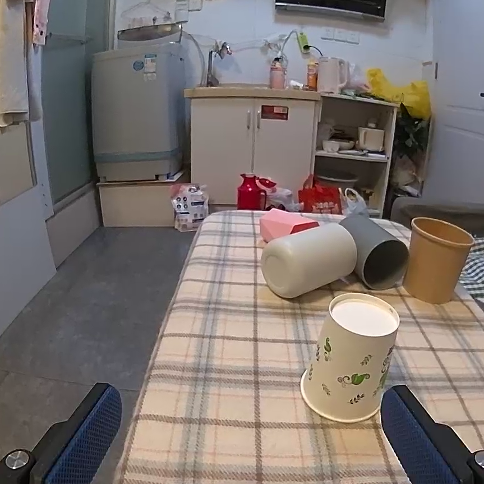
Prompt: Reading the image from left to right, which do you come to first, the brown cup at x=438, y=246 or the white cup at x=342, y=385? Return JSON.
Response: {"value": "the white cup"}

Prompt: Moving a pointer leftward across the image, is the white cup at x=342, y=385 reached after the brown cup at x=438, y=246? Return JSON.
Response: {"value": "yes"}

Prompt: Measuring sideways from the grey cup at x=382, y=259, which edge of the frame, right or left, could a ruler reach only in the longest distance? Return JSON.
Response: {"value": "left"}

Prompt: If a loop walks image rows from top to bottom, which of the grey cup at x=382, y=259 or the white cup at x=342, y=385 does it hit last? Return JSON.
Response: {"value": "the white cup"}

Prompt: Would the test x > width / 2 evaluate to true for the grey cup at x=382, y=259? Return JSON.
Response: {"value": "yes"}

